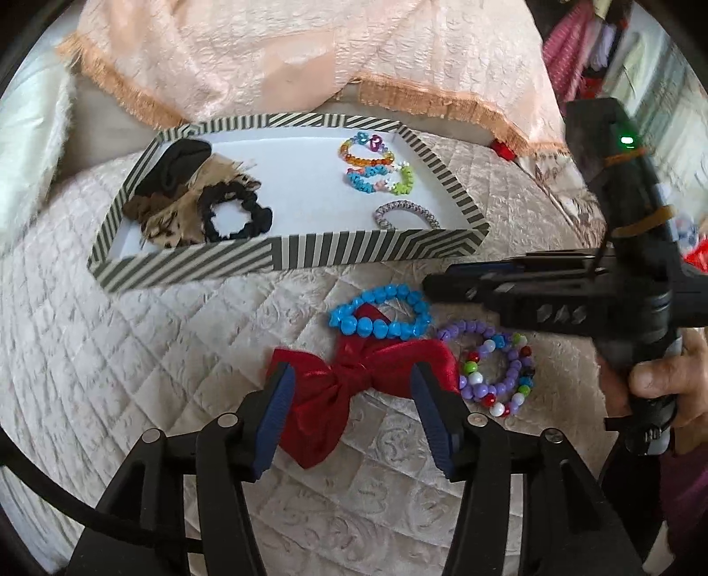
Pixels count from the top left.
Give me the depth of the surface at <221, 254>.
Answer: About 6.3 inches.
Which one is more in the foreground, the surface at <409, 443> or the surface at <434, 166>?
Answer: The surface at <409, 443>.
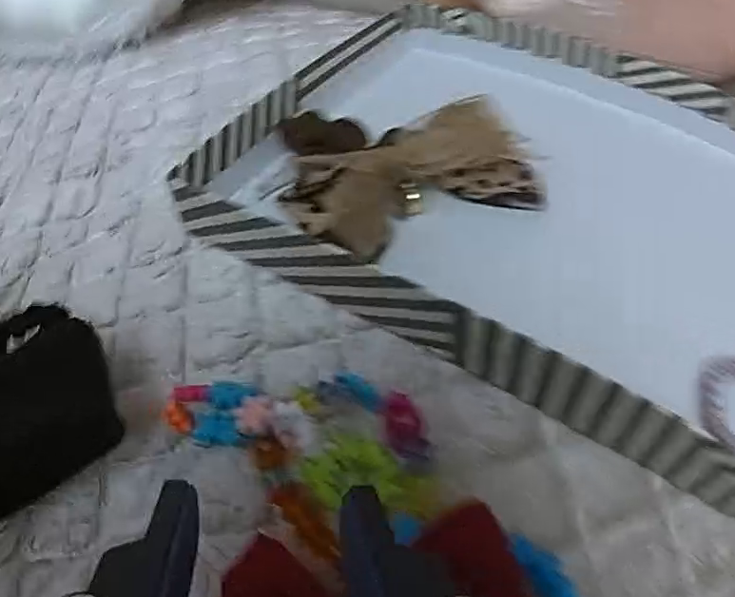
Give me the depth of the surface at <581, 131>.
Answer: About 12.2 inches.
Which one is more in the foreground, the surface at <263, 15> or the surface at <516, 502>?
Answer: The surface at <516, 502>.
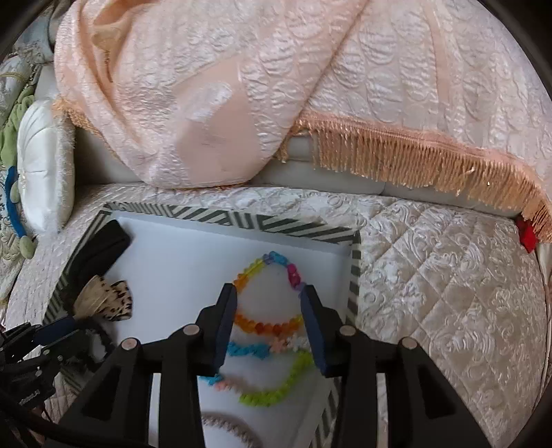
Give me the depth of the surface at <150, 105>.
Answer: About 8.0 inches.
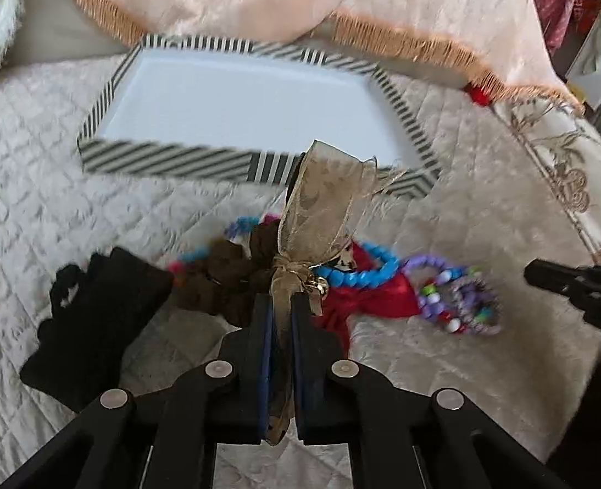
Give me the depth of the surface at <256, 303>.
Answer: About 4.3 inches.
